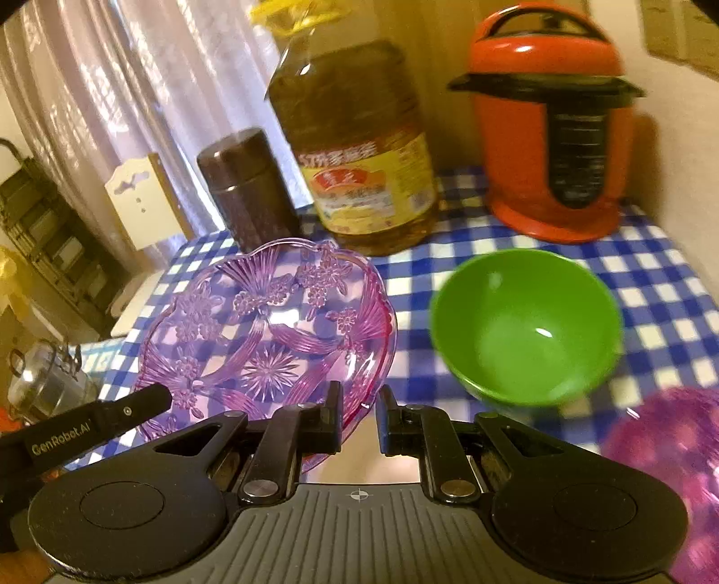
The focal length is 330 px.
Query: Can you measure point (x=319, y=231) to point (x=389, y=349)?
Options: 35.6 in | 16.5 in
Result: 16.5 in
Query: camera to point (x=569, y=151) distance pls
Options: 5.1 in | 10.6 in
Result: 10.6 in
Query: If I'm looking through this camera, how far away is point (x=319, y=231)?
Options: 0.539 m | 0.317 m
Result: 0.539 m
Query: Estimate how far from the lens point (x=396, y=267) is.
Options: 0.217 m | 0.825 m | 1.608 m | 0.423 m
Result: 0.423 m
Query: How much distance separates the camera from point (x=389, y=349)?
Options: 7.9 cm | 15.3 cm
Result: 15.3 cm
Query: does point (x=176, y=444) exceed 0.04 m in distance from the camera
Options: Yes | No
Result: Yes
